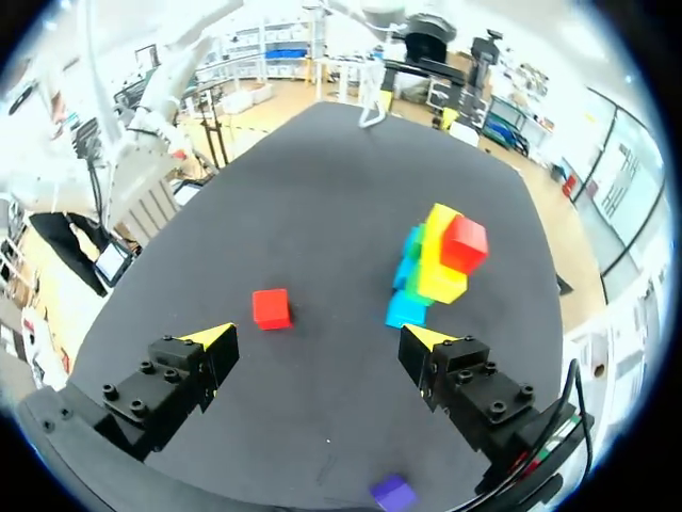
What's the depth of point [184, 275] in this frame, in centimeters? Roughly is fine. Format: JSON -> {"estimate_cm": 24}
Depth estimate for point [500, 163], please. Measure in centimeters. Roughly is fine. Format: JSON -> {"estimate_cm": 49}
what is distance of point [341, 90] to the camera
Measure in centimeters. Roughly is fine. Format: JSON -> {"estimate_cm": 246}
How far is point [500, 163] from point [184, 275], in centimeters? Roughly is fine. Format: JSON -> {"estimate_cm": 79}
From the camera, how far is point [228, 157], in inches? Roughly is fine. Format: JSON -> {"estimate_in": 71}
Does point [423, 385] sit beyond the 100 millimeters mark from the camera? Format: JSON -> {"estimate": false}
